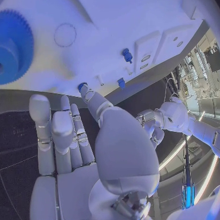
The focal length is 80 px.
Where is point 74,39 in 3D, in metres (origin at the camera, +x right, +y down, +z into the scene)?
(-0.035, -0.062, 0.065)

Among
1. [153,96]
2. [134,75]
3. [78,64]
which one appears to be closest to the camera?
[78,64]

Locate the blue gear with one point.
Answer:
(3,47)

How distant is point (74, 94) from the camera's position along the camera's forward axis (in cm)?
17.4

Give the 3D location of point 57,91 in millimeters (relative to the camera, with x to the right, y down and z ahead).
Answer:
(-99, -31, 124)

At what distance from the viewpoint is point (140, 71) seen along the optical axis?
0.237 m

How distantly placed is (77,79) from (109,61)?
65mm

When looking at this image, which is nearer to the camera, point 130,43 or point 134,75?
point 130,43

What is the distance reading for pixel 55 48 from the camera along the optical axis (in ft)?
0.193

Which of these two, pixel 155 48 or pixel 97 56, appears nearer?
pixel 97 56

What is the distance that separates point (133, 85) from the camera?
377mm

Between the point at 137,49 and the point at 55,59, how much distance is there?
13.1cm

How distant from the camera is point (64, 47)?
0.065m

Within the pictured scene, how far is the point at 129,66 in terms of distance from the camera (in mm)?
183

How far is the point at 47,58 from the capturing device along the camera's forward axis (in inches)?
2.44

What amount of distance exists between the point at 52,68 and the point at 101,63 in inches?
3.12

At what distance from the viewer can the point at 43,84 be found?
0.087 metres

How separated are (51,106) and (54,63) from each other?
0.406 ft
